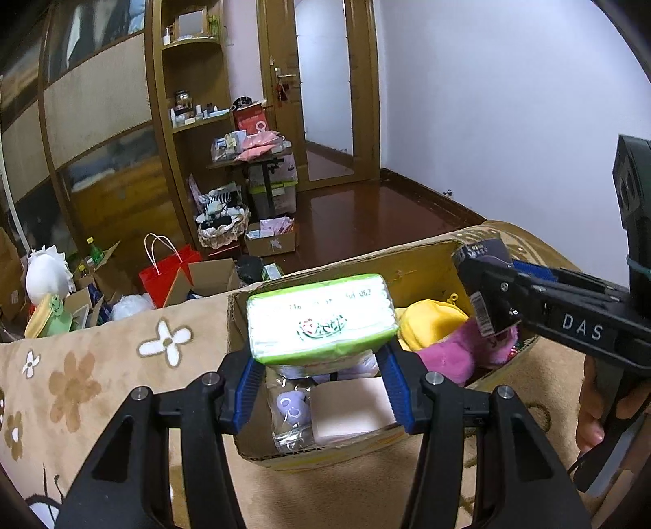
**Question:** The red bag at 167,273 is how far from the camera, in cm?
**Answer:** 69.3

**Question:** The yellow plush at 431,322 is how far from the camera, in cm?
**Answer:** 23.0

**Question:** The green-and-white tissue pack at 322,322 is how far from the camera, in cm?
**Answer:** 8.4

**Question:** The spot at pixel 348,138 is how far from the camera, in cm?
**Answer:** 184.6

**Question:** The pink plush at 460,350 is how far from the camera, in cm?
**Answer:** 16.0

